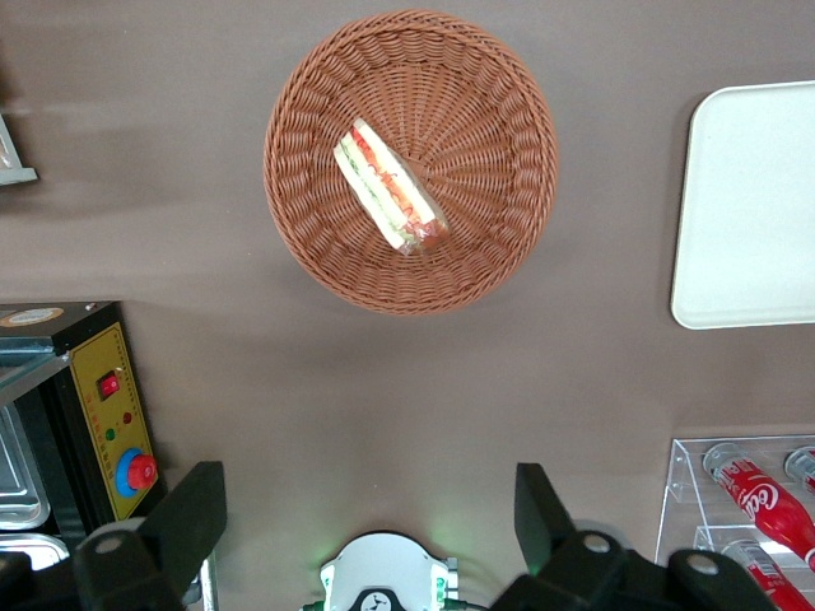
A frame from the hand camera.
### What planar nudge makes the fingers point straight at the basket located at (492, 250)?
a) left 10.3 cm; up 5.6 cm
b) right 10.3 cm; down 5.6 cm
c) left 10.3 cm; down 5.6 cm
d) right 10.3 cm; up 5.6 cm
d)

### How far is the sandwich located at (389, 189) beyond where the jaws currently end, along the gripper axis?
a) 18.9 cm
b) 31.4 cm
b)

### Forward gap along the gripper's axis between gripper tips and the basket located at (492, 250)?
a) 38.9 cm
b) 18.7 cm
a)

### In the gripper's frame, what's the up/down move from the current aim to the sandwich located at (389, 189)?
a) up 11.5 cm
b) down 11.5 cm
a)

